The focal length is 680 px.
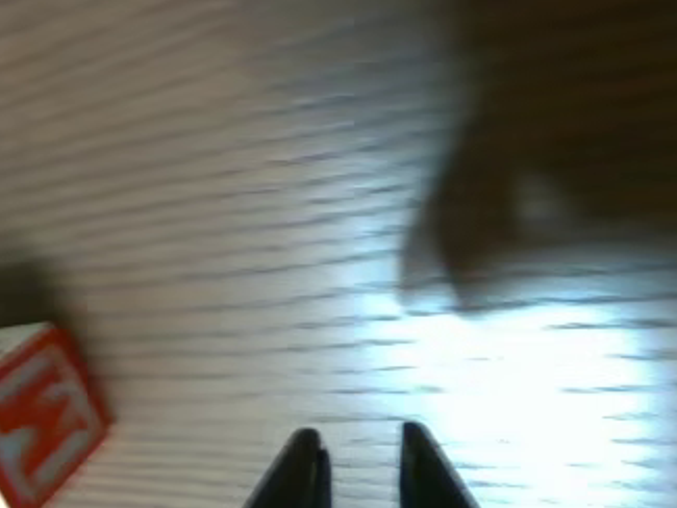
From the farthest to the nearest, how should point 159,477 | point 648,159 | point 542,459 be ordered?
point 159,477 > point 542,459 > point 648,159

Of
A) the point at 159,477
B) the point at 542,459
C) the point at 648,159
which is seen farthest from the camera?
the point at 159,477

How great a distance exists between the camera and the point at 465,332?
11.3cm

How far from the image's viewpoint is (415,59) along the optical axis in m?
0.096

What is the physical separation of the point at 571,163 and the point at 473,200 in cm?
1.5

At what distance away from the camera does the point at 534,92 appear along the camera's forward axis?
9.2 centimetres

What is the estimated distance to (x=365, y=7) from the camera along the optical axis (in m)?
0.094

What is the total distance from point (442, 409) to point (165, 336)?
0.056 meters

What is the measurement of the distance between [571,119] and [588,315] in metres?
0.031

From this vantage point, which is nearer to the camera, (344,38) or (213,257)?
(344,38)

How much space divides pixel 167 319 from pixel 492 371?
0.205 feet

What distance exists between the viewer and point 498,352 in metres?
0.112

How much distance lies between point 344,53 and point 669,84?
0.044 meters

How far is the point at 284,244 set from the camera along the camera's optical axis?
11.7 centimetres

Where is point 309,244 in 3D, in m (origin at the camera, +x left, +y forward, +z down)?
(0.005, 0.115, -0.002)

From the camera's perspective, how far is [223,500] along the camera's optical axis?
0.151 m

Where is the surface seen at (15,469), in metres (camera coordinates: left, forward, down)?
(0.059, 0.125, 0.039)

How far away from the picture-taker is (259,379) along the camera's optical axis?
132 mm

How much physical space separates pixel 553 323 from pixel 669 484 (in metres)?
0.035

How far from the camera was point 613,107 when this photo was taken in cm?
8.9

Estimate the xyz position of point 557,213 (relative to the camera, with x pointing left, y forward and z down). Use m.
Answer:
(-0.032, 0.098, -0.006)

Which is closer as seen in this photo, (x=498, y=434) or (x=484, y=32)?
(x=484, y=32)

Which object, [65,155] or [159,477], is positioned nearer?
[65,155]
